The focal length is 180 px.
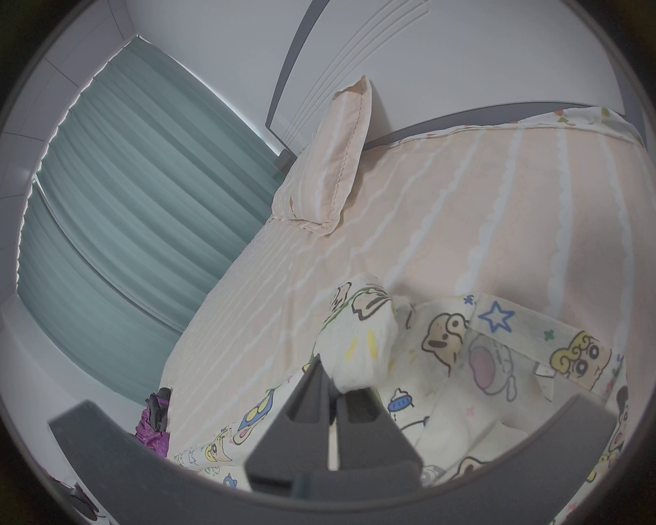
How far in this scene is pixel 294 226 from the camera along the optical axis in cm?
55.9

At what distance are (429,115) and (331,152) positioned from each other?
10.35 inches

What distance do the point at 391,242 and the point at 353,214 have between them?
0.14 meters

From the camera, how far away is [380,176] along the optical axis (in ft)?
1.21

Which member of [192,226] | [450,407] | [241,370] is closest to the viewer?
[450,407]

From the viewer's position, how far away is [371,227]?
0.28m

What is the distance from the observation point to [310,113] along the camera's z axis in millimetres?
606

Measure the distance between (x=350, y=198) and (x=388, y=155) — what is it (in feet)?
0.57

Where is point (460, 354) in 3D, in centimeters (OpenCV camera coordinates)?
(9.9, 6.8, 10.3)

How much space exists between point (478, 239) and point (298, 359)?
246mm

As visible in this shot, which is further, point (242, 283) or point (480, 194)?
point (242, 283)

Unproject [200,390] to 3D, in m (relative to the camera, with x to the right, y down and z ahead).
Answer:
(-0.337, 0.337, 0.340)

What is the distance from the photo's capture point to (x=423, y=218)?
0.21 metres

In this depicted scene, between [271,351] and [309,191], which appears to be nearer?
[271,351]

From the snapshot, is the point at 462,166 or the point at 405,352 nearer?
the point at 405,352

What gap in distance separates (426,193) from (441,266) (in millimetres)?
135

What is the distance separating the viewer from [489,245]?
13.0cm

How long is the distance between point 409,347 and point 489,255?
4.40 inches

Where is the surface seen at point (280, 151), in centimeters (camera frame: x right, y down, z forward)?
(-36.1, -85.9, 120.4)

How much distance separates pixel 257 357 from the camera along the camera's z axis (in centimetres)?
26.7

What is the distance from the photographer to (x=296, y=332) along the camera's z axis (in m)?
0.24

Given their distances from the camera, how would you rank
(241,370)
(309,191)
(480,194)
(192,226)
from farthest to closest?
1. (192,226)
2. (309,191)
3. (241,370)
4. (480,194)

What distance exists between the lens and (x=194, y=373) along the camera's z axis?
1.411 ft
